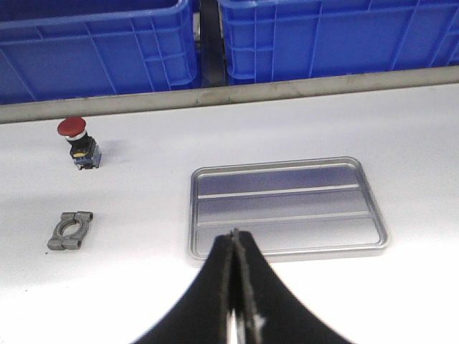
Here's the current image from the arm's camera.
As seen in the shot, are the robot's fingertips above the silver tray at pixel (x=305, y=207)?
No.
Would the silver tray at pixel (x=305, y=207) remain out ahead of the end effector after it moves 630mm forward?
no
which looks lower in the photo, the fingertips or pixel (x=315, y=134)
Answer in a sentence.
The fingertips are lower in the photo.
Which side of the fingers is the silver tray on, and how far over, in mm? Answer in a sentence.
The side offset from the fingertips to the silver tray works out to 98mm right.
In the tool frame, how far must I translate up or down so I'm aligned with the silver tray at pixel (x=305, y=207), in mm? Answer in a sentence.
The up/down move of the end effector in its own frame that lines it up with the silver tray at pixel (x=305, y=207) is 140mm down.
